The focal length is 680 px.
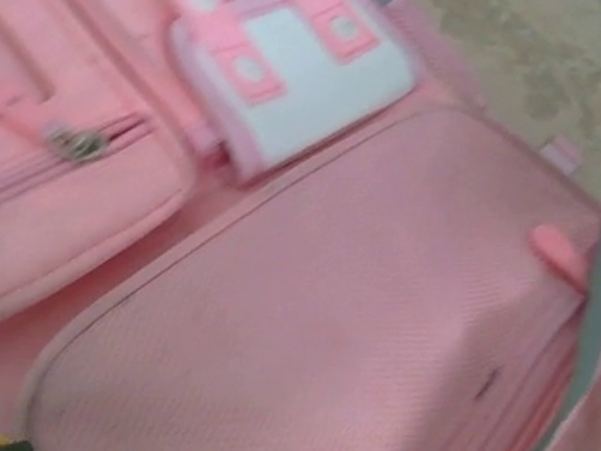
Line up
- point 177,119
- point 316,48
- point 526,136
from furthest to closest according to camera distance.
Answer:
point 526,136 → point 316,48 → point 177,119

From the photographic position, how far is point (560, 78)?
524 mm

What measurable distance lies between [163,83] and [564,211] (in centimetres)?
17.2

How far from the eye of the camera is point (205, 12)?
258 millimetres

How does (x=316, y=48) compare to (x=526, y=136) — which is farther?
(x=526, y=136)

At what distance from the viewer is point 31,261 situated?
18.7 centimetres

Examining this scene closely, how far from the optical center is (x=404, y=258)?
239 millimetres

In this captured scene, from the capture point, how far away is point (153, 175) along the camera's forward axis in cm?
21.5

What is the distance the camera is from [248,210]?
0.739 ft

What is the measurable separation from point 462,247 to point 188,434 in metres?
0.125

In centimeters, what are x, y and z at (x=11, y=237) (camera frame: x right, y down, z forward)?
(-8.0, 0.3, 18.8)

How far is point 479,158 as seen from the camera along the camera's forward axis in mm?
281

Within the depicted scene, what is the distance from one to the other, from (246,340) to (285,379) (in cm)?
1.7

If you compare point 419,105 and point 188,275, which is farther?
point 419,105

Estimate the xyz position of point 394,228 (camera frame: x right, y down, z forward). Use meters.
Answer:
(0.034, 0.001, 0.243)

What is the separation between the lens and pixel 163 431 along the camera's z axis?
178mm

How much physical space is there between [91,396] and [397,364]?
95 mm

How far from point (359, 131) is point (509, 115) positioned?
23.7 cm

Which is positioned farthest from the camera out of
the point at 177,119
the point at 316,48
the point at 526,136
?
the point at 526,136

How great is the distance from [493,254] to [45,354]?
0.163 metres

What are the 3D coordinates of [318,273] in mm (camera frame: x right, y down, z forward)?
(6, 16, 225)

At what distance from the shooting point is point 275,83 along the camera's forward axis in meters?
0.260

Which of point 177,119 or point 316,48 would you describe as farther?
point 316,48
